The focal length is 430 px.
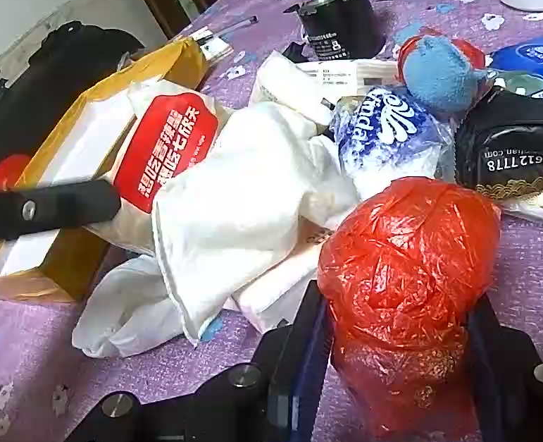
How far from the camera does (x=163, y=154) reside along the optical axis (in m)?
0.182

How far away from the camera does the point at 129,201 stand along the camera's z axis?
0.175m

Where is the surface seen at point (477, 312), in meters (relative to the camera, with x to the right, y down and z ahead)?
(0.048, 0.023, 0.094)

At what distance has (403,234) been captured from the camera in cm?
10.1

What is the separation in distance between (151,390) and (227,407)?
0.486ft

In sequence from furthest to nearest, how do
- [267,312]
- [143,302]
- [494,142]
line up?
[143,302], [267,312], [494,142]

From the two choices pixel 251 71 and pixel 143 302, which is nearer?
pixel 143 302

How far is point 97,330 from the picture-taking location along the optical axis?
0.215 m

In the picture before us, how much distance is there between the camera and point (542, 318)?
126mm

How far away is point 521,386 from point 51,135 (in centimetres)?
59.3

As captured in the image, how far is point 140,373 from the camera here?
0.217 metres

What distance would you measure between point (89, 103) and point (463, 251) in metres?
0.599

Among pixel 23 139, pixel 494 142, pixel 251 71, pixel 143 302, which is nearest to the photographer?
pixel 494 142

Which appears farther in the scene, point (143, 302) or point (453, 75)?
point (143, 302)

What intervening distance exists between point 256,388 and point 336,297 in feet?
0.117

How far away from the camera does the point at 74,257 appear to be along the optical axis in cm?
30.2

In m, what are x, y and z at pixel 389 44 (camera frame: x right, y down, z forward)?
(0.089, -0.139, 0.314)

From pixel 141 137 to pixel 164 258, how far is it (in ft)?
0.177

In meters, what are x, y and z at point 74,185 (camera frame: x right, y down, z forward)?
(-0.082, -0.012, 0.164)

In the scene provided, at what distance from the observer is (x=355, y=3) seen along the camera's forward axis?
0.964 feet

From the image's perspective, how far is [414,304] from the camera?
0.096 meters

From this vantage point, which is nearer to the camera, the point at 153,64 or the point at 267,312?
the point at 267,312

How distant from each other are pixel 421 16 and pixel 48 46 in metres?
1.563
